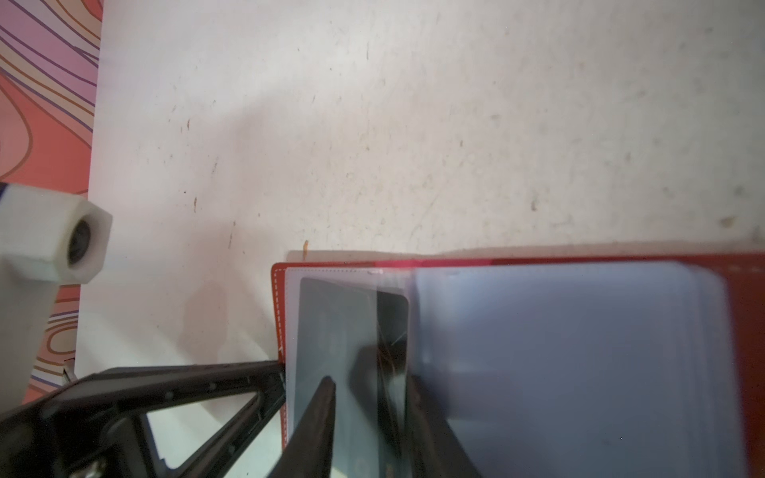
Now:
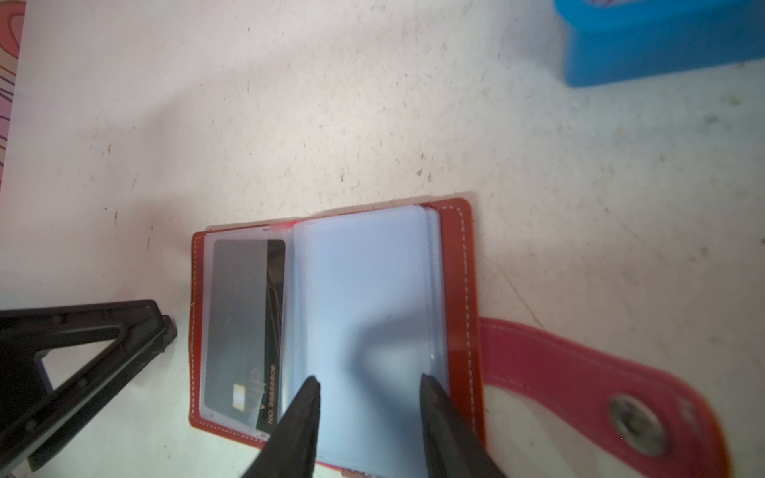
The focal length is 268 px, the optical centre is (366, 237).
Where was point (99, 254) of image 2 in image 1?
[179, 241]
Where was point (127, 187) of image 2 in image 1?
[207, 171]
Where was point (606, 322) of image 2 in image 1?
out of view
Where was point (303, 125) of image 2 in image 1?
[460, 112]
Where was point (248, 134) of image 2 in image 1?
[366, 120]
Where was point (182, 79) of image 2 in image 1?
[273, 41]
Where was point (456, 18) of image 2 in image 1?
out of view
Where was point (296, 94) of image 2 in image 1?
[451, 62]
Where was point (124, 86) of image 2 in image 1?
[204, 52]
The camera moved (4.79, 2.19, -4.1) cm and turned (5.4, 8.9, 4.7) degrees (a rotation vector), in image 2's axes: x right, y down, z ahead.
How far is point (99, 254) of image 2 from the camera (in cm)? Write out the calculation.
Same point in image 1: (179, 241)
Lens distortion: small
With the camera's turn undone = (179, 241) rotated by (-5.4, -8.9, -4.7) degrees = (109, 288)
Parallax in y = 288 − 254 = 34 px
Pixels from centre = 288 − 237 = 51 px
Depth = (focal length × move down − pixels from centre × move ahead) ÷ parallax = (268 × 2.19 − 51 × (-4.1)) ÷ 34 = (586.92 − (-209.1)) ÷ 34 = 796.02 ÷ 34 = 23.4 cm
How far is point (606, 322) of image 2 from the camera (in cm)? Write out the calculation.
Same point in image 1: out of view, so can't triangulate
Depth by eye ≈ 8.3 cm
